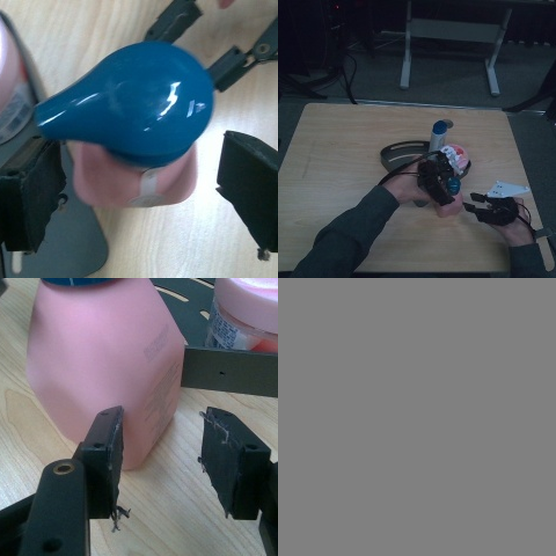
Question: Looking from the camera, how much further away is the spot at (87, 262) than the spot at (22, 151) in centimeters?
Answer: about 10.6cm

Question: If I drew a straight line from the spot at (27, 178) to the spot at (264, 184), how long would it be in centimeters?
Answer: about 7.0cm

Question: Checking: how far is the spot at (65, 258) from my camera right now in centimeters?
Answer: about 18.7cm

Question: Give the depth of the spot at (123, 67) relative to the camera. [centimeters]
Answer: about 7.3cm

Question: The spot at (123, 67) to the spot at (22, 151), how far in centimeters?
Answer: about 4.4cm

